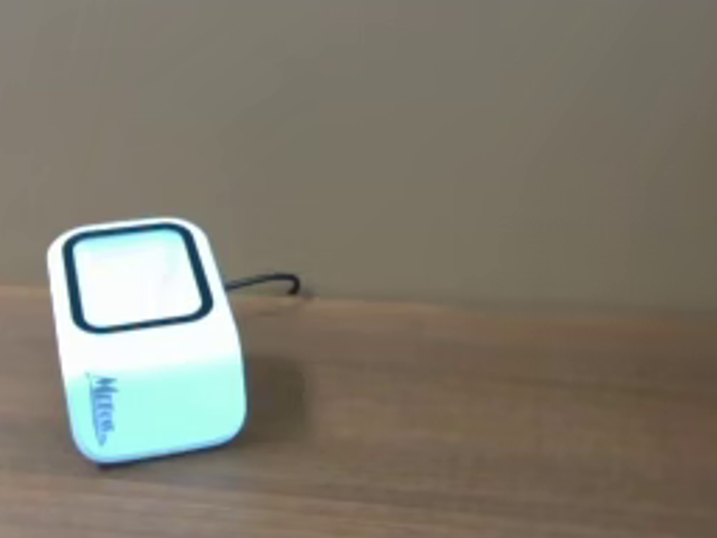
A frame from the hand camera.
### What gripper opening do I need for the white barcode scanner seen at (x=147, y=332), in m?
0.086 m.

